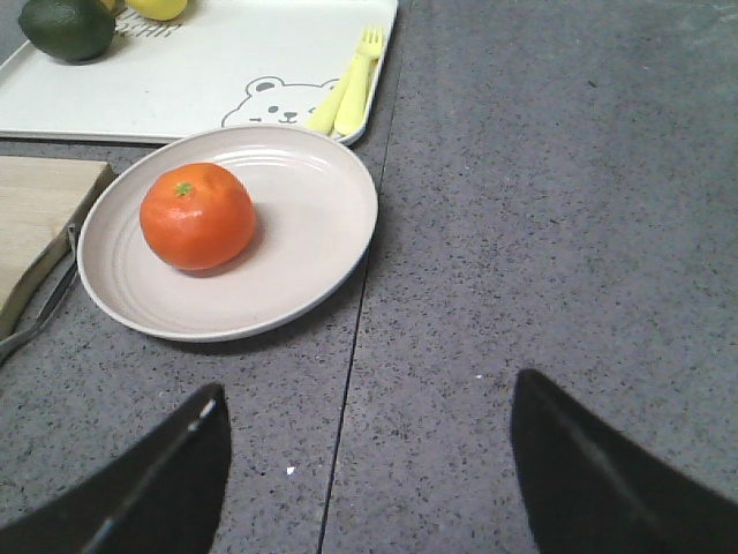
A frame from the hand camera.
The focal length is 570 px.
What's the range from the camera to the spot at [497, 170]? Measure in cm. About 42.9 cm
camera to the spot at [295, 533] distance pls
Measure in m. About 0.270 m
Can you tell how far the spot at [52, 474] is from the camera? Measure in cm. About 29.9 cm
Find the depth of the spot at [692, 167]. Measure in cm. About 41.4 cm
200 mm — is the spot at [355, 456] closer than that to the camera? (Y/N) N
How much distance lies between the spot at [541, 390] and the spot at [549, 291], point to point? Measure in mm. About 262 mm
